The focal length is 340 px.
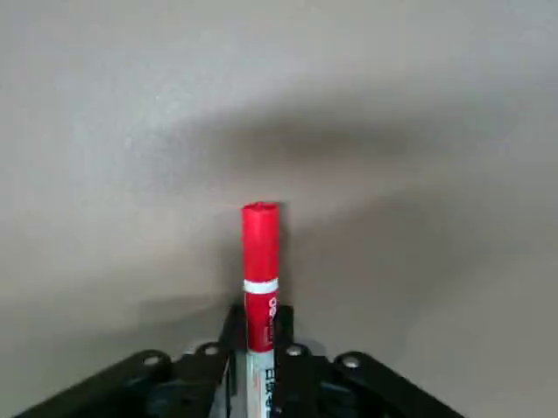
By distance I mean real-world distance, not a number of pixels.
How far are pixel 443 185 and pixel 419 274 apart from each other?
0.042m

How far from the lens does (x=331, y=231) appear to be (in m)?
0.152

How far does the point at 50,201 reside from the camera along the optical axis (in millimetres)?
149

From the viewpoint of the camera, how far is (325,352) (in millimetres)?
164

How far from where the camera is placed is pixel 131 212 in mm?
150

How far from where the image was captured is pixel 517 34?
13.6 cm

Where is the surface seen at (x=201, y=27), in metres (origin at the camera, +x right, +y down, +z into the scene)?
(-0.031, -0.072, 0.135)

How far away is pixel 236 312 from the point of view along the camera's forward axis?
0.143 m

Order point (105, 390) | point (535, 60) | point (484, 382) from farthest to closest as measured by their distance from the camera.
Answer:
point (484, 382) → point (535, 60) → point (105, 390)

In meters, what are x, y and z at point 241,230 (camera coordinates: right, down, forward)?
(-0.017, 0.010, 0.152)

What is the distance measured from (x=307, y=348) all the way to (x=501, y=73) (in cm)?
13.4

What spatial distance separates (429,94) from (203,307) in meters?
0.137

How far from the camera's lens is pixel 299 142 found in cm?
14.4

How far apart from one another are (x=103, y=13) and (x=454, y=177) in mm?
159

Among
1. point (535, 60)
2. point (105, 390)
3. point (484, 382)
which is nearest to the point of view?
point (105, 390)

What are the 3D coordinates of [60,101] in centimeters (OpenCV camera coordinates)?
(-9.1, -4.5, 14.1)

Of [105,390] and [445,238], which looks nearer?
[105,390]

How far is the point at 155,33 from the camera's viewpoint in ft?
0.445

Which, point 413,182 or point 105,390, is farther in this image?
point 413,182

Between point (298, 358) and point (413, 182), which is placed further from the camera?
point (413, 182)

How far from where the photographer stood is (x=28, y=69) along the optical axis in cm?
13.9

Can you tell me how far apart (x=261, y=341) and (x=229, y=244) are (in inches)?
1.73

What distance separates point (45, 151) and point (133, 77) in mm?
50
